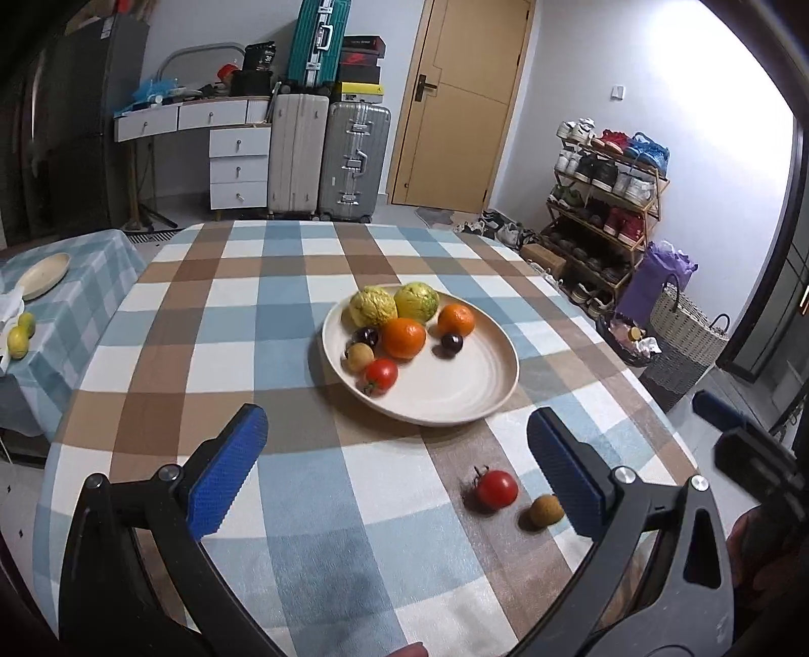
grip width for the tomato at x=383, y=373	3 cm.
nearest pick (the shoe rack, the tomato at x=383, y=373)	The tomato.
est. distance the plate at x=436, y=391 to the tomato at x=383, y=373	6 cm.
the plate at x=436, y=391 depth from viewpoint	29 cm.
